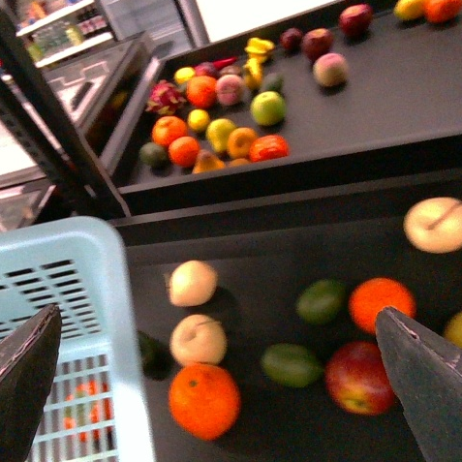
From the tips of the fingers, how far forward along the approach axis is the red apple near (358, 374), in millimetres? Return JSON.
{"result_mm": 234}

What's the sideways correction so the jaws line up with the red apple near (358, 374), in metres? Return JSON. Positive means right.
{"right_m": 0.198}

